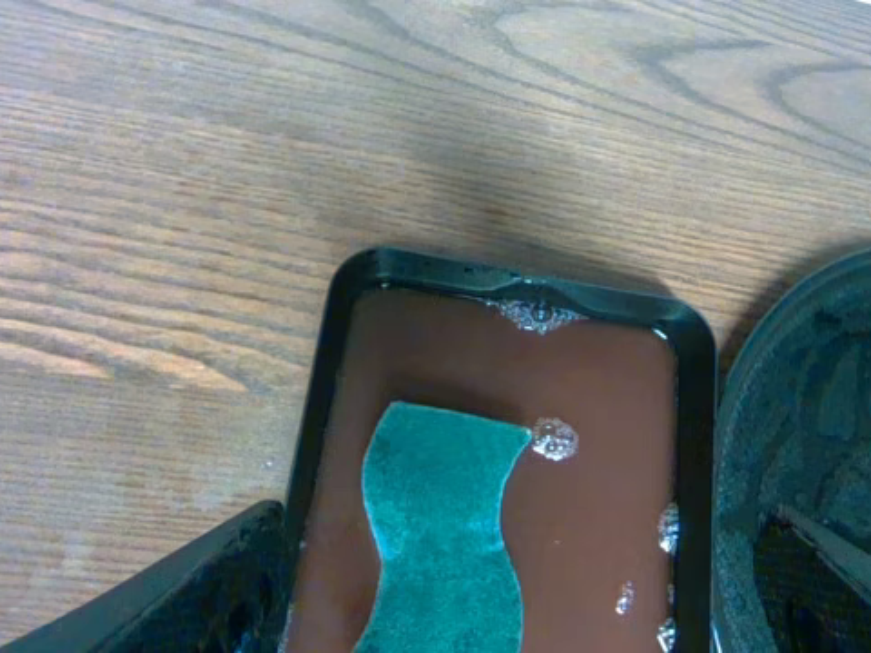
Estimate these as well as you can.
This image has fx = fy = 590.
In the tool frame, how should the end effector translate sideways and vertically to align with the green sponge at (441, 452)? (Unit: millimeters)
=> To line the gripper up with the green sponge at (441, 452) in its own frame, it should move 37 mm left and 93 mm down.
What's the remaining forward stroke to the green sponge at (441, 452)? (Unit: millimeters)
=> The approach depth from the fingertips to the green sponge at (441, 452) is about 140 mm.
